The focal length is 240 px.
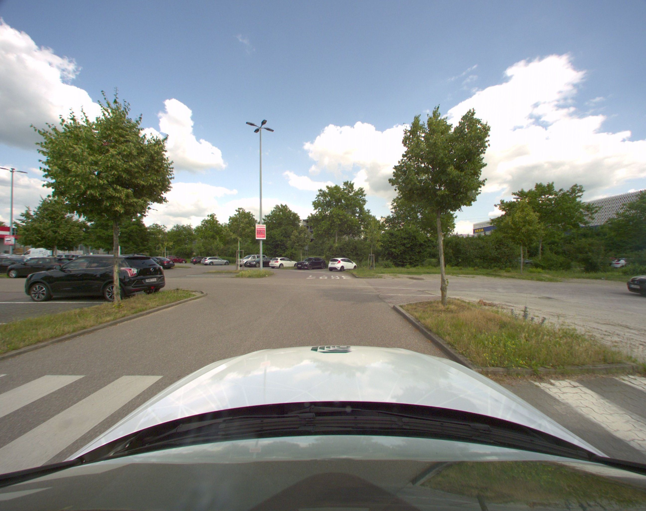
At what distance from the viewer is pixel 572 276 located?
1810cm

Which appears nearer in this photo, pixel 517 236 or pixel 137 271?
pixel 137 271

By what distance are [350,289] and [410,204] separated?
15.9ft

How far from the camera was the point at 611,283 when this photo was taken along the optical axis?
1491 centimetres

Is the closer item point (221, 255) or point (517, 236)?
point (517, 236)

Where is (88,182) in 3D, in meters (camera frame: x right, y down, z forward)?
(-5.25, -1.55, 5.30)

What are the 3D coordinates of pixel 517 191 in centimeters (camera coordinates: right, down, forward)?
(2385, -768, 3030)

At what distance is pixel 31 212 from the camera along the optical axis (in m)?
19.6

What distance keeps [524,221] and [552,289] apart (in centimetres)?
915

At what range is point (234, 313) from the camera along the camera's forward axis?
639 cm

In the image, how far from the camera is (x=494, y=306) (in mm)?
6872

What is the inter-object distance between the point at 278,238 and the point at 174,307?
116 ft

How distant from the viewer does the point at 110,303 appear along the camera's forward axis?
7.17m

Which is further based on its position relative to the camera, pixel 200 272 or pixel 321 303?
pixel 200 272

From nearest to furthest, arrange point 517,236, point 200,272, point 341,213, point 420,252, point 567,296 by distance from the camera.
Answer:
point 567,296 < point 517,236 < point 200,272 < point 420,252 < point 341,213

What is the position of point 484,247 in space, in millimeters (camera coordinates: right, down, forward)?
(17470, -682, 26985)

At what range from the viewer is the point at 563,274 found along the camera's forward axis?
18.6 metres

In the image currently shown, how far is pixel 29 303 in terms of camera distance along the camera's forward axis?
7896 millimetres

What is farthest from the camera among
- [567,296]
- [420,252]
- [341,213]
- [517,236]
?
[341,213]

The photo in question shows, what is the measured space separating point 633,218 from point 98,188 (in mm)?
59620

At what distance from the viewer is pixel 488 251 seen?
26261 millimetres

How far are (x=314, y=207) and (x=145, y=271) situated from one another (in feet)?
127

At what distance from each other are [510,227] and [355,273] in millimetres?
12795
